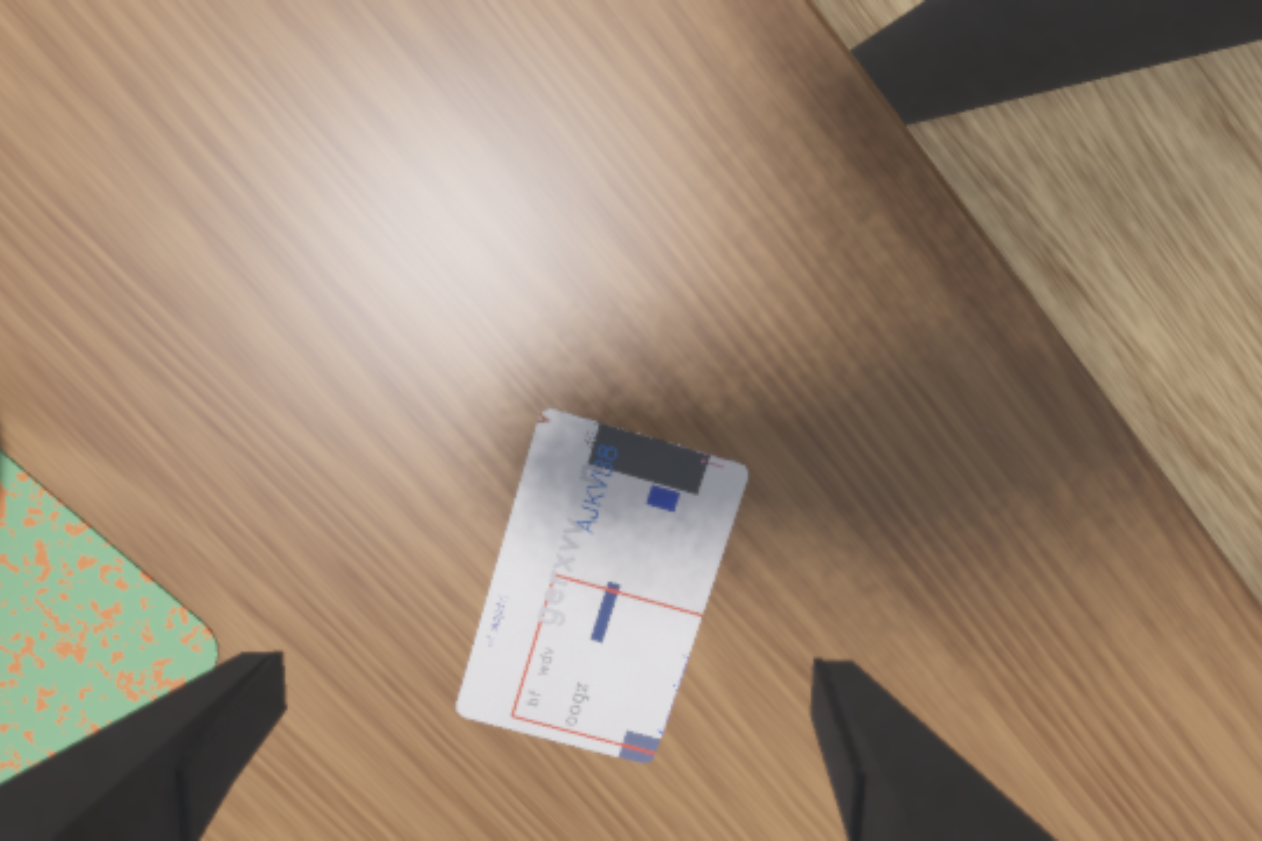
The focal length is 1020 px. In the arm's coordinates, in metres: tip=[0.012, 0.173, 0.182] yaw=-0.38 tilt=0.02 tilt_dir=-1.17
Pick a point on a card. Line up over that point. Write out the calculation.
Card: pixel (599, 585)
Where the gripper would land: (589, 470)
Error right in the picture ~ 0.002 m
Error up in the picture ~ -0.030 m
Picture right, in the arm's axes = (cos(yaw), sin(yaw)) = (cos(-0.38), sin(-0.38)) = (0.929, -0.371)
Picture up, in the arm's axes = (-sin(yaw), cos(yaw)) = (0.371, 0.929)
Move = error right * picture right + error up * picture up = 0.002 * (0.929, -0.371) + (-0.030) * (0.371, 0.929) = (-0.009, -0.029) m
Goal = tip + move = (0.012, 0.173) + (-0.009, -0.029) = (0.003, 0.144) m
Distance to move = sqrt((-0.009)**2 + (-0.029)**2) = 0.030 m
Lined up already (within 0.02 m)? 0.030 >= 0.02, so no
